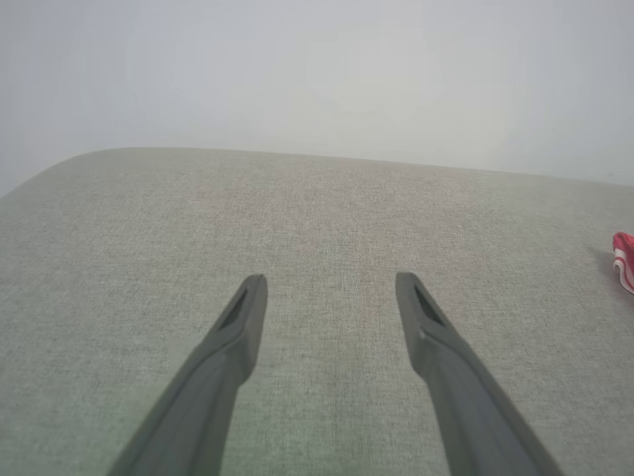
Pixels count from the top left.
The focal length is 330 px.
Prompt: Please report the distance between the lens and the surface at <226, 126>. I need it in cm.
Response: about 56.6cm

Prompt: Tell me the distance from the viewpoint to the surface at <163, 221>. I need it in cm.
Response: about 28.1cm

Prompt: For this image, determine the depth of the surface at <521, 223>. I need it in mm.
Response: about 286mm

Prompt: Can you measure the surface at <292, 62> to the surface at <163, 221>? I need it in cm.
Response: about 35.3cm

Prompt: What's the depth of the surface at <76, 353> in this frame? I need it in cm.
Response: about 18.5cm

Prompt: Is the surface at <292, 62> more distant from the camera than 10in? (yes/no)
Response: yes

